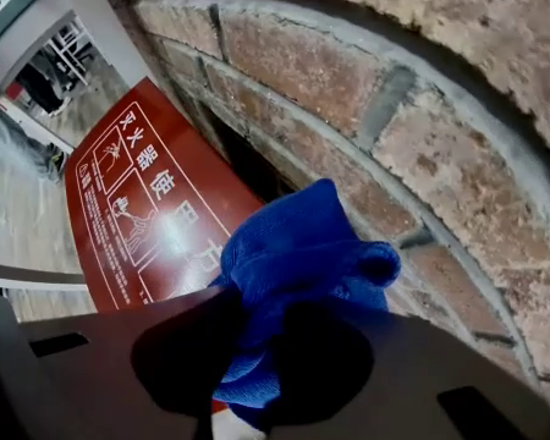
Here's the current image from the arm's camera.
Give the depth of the bunched blue cloth located at x=308, y=251 relative to the camera. Report lengths in centimetres. -> Approx. 10.0 cm.
Determine whether point x=99, y=168 is positioned at a distance of less than 10 cm from the camera. Return a boolean. -> False
Does the camera see point x=159, y=265 from a shorter distance than point x=287, y=231? Return a boolean. -> False
How far into the scene is point x=180, y=274, counting from the camera? Report lengths in centimetres. -> Approx. 12.7 cm.
Point x=345, y=36 and point x=143, y=100: which of them is farther from the lens? -> Point x=143, y=100.
Find the depth of point x=262, y=265. Report lengths in centimetres. -> Approx. 9.9 cm.
